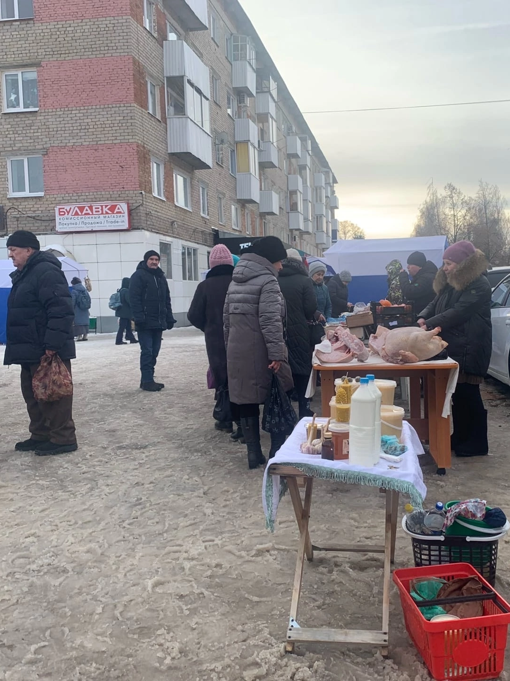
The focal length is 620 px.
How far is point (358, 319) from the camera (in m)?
7.695
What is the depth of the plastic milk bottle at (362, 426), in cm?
267.0
